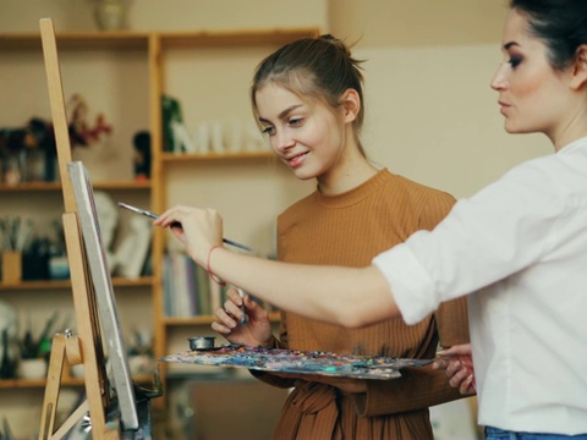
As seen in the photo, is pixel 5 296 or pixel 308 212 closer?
pixel 308 212

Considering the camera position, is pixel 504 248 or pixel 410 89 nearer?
pixel 504 248

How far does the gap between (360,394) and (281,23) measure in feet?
10.5

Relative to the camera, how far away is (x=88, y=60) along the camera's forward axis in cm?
480

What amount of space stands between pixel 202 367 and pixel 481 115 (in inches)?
76.0

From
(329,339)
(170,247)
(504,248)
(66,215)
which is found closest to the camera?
(504,248)

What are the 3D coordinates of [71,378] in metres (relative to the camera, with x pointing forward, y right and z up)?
(4.48, -1.07, -0.76)

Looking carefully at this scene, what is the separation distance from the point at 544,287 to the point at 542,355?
0.09 meters

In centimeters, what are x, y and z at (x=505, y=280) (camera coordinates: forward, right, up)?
(123, 28, -8)

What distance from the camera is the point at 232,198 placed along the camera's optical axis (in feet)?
15.6

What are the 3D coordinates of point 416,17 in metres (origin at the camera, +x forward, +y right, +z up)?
(4.88, 0.65, 1.08)

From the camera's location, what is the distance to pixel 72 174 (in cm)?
149

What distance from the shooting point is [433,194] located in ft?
6.21

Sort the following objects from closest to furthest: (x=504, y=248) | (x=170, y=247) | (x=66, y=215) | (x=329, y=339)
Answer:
1. (x=504, y=248)
2. (x=66, y=215)
3. (x=329, y=339)
4. (x=170, y=247)

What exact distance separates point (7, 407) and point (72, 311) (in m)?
0.58

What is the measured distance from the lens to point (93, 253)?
4.77 feet

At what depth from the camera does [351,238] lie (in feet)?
6.38

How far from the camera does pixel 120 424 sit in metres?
1.52

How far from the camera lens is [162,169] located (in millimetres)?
4554

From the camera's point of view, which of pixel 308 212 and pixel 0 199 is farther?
pixel 0 199

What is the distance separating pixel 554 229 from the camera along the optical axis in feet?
3.78

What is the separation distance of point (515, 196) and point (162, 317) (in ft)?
11.2

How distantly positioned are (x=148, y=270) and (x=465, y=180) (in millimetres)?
1691
